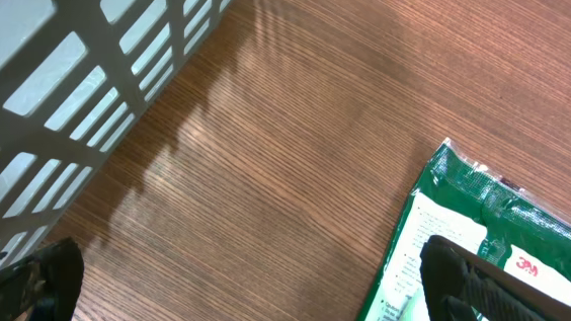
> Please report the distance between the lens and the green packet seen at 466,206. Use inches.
9.1in
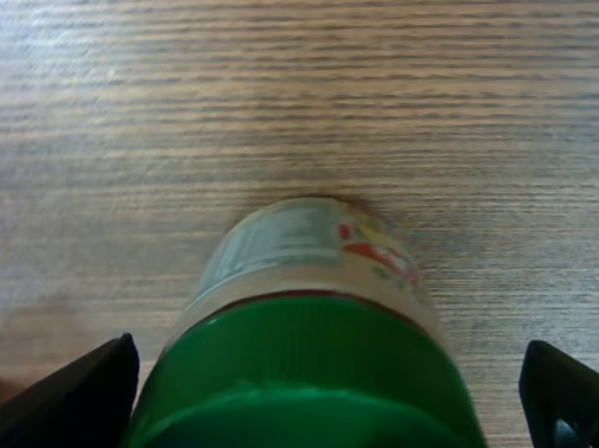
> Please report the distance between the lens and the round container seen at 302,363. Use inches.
2.7in
